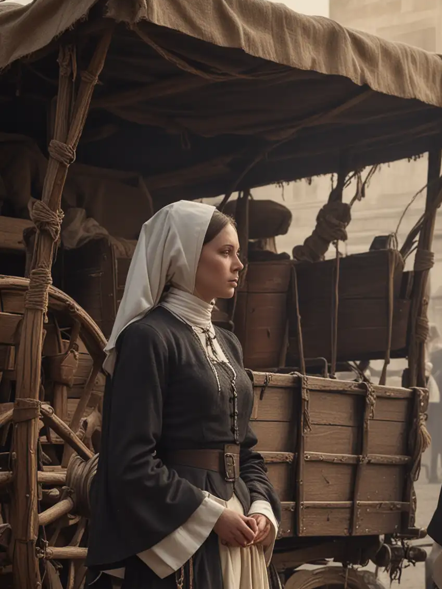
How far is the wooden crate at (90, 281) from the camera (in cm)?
528.5
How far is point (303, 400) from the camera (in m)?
4.785
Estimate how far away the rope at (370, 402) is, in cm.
500.0
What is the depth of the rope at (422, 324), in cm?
562.5
